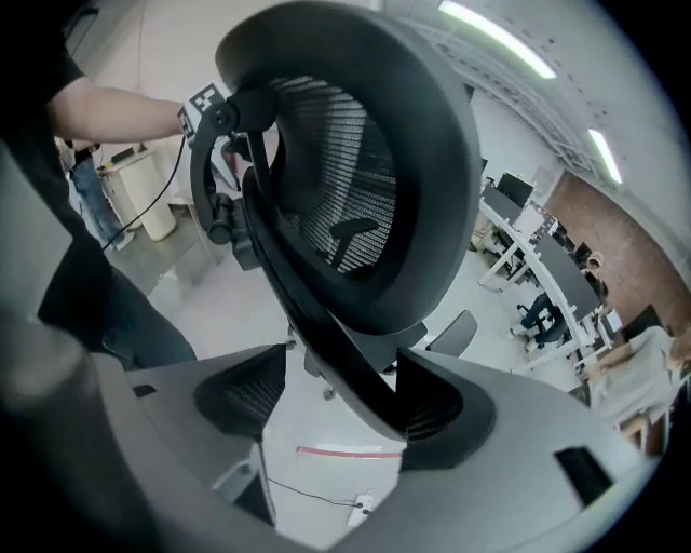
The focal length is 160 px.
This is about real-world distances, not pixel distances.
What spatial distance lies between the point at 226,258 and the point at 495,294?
3.201 metres

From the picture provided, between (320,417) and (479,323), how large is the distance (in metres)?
1.754

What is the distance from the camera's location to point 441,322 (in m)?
1.379

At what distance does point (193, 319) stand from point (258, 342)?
56.7 cm

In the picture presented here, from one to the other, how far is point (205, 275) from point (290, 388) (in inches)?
46.14

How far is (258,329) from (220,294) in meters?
0.464

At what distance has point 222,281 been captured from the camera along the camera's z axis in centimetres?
120.2

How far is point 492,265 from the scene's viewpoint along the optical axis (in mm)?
2158

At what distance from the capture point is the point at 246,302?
1125 millimetres

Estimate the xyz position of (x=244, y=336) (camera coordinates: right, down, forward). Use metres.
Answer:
(-0.662, 0.444, 0.965)

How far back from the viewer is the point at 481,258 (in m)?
2.206

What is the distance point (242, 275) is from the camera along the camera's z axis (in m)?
1.270

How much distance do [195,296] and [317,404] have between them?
4.018ft

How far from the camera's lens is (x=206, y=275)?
1.200 m

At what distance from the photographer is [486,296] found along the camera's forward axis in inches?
65.92

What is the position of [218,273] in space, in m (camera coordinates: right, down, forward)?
(-1.090, 0.028, 1.238)

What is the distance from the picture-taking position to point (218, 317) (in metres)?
1.008

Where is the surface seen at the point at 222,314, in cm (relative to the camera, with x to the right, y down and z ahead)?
(-88.0, 32.5, 102.6)
